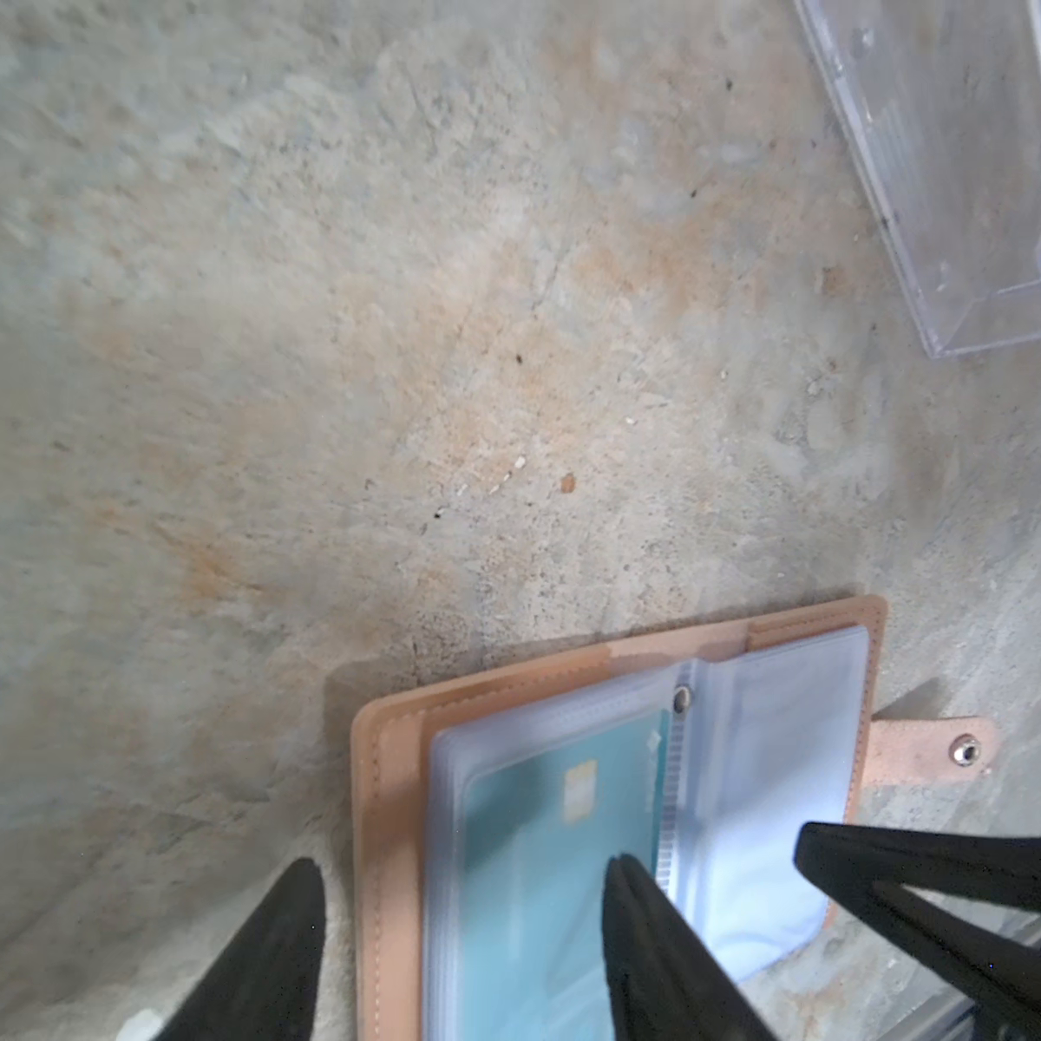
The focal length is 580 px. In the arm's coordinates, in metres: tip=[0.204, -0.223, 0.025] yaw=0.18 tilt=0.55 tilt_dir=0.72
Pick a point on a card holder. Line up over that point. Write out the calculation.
Card holder: pixel (389, 812)
Going straight down, the gripper lands at: (415, 829)
Offset right in the picture ≈ -0.004 m
Offset up in the picture ≈ 0.005 m
Picture right, in the arm's axes = (cos(yaw), sin(yaw)) = (cos(0.18), sin(0.18)) = (0.984, 0.179)
Picture up, in the arm's axes = (-sin(yaw), cos(yaw)) = (-0.179, 0.984)
Move = offset right × picture right + offset up × picture up = -0.004 × (0.984, 0.179) + 0.005 × (-0.179, 0.984) = (-0.005, 0.004) m
Target = tip + move = (0.204, -0.223) + (-0.005, 0.004) = (0.199, -0.219) m
Length of the move = √((-0.005)² + 0.004²) = 0.006 m
Lined up before moving (within 0.02 m)? 0.006 < 0.02, so yes
